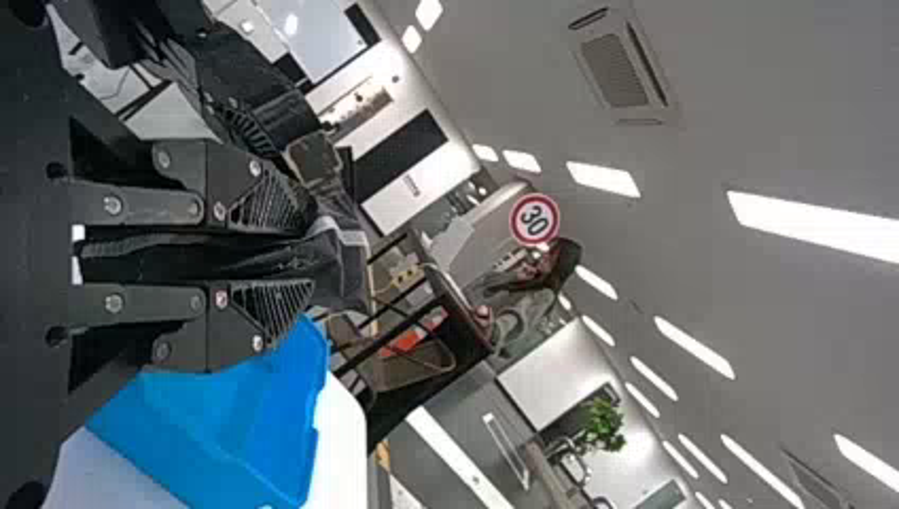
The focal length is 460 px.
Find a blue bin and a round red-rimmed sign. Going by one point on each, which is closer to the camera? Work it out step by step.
Blue bin: at (196, 440), depth: about 33.4 cm
Round red-rimmed sign: at (535, 219), depth: about 384.2 cm
Depths: 33.4 < 384.2
Closer: blue bin
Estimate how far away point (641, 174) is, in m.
3.654
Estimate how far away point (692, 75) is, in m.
2.594
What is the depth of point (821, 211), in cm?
226.5
